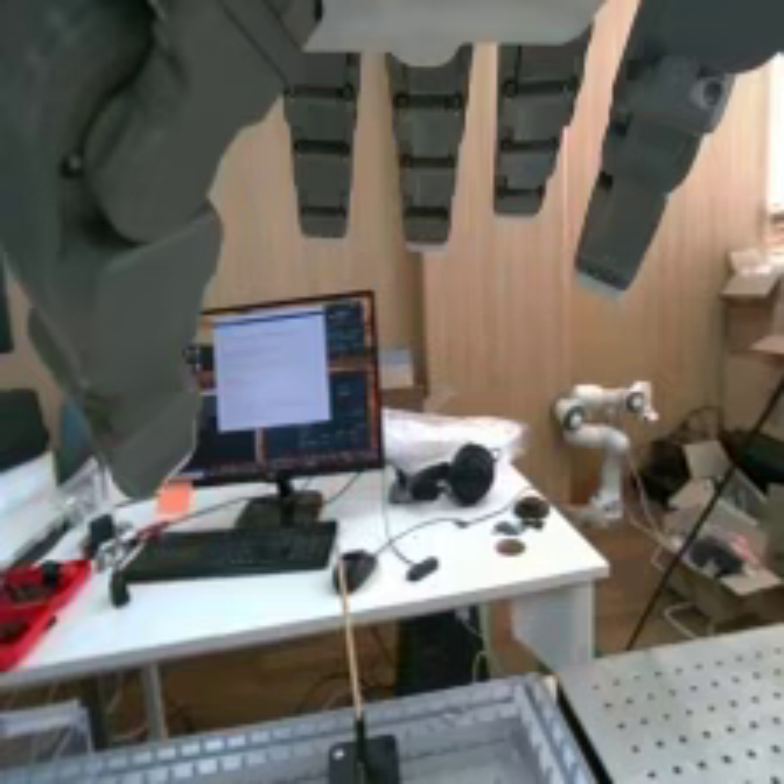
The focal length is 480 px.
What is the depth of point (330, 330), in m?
1.14
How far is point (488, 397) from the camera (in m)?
2.77
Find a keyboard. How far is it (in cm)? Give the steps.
Pixel: (236, 551)
Endpoints: (133, 559), (329, 546)
Span in the image = √((329 − 133)² + (559 − 546)²) = 196 px
True span ≈ 41.6 cm
Depth = focal length × true span ÷ span in the image = 480 × 41.6 ÷ 196 = 101.9 cm
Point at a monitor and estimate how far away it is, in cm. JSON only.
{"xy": [288, 390], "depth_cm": 114.2}
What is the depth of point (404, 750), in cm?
48.1
